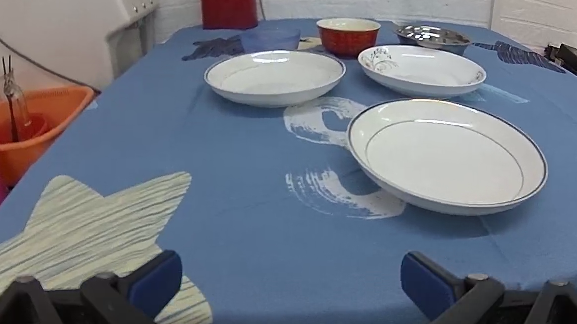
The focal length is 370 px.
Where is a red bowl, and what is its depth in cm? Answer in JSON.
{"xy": [348, 36], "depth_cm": 55.0}
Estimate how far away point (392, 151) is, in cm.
32.3
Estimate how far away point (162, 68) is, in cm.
57.8
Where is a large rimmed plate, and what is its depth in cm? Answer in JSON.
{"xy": [448, 156], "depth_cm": 31.7}
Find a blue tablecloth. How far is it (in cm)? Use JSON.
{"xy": [237, 154], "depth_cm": 34.0}
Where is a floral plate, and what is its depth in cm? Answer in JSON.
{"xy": [423, 70], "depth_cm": 52.1}
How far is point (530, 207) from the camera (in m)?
0.262
